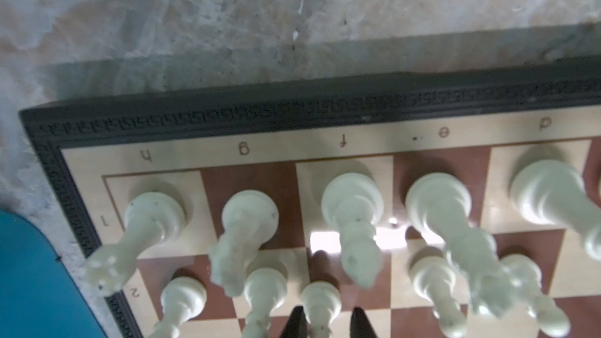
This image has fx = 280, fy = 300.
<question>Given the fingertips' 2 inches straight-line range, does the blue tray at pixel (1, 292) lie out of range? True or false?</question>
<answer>True</answer>
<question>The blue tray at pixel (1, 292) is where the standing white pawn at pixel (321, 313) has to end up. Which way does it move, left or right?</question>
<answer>Left</answer>
